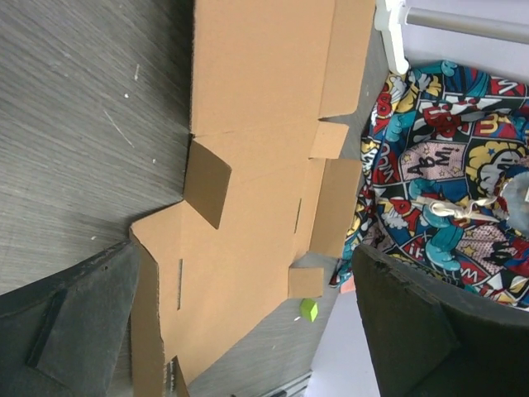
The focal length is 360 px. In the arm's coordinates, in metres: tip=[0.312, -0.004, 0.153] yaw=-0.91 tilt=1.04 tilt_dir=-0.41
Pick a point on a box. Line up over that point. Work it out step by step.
Box: at (265, 210)
Spot straight below the gripper: (60, 175)
Gap right in the image ~ 0.245 m
Gap up in the image ~ -0.130 m
Image right, in the arm's axes = (cos(yaw), sin(yaw)) = (cos(-0.91), sin(-0.91)) = (0.614, -0.790)
Image up, in the arm's axes = (-sin(yaw), cos(yaw)) = (0.790, 0.614)
Move = gap right * image right + gap up * image up = 0.245 * (0.614, -0.790) + (-0.130) * (0.790, 0.614) = (0.048, -0.273) m
New position = tip + move = (0.312, -0.004) + (0.048, -0.273) = (0.360, -0.277) m
Length of the move = sqrt(0.048**2 + (-0.273)**2) = 0.277 m
Lined up to begin with (within 0.02 m)? 0.277 >= 0.02, so no
